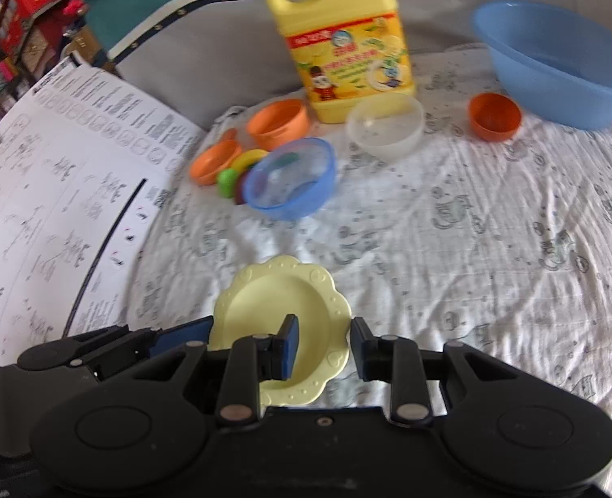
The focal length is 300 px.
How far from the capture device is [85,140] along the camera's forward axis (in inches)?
18.16

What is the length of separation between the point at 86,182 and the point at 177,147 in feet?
0.717

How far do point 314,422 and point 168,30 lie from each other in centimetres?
69.3

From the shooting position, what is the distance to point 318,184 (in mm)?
274

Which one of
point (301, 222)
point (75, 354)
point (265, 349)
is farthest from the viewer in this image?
point (301, 222)

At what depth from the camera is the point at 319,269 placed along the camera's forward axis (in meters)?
0.172

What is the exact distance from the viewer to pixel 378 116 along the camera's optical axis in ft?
1.164

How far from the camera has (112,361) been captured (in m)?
0.137

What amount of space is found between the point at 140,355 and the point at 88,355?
0.036 m

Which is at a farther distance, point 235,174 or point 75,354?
point 235,174

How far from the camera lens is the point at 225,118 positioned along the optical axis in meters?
0.543

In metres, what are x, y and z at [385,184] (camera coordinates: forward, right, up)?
(0.308, 0.084, 0.068)

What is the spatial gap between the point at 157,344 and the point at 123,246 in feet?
1.197

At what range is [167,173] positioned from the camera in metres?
0.549

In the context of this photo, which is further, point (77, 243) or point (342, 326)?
point (77, 243)

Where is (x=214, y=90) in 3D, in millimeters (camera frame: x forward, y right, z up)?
(564, -200, 338)

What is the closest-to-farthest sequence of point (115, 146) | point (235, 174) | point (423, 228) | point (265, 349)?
1. point (265, 349)
2. point (423, 228)
3. point (235, 174)
4. point (115, 146)

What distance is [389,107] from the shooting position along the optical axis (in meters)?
0.351

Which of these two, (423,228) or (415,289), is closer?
(415,289)

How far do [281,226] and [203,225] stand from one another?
0.129m

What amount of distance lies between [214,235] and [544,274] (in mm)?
365

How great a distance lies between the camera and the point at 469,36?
34.5 centimetres

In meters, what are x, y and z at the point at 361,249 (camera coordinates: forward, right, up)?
(0.278, 0.051, 0.000)
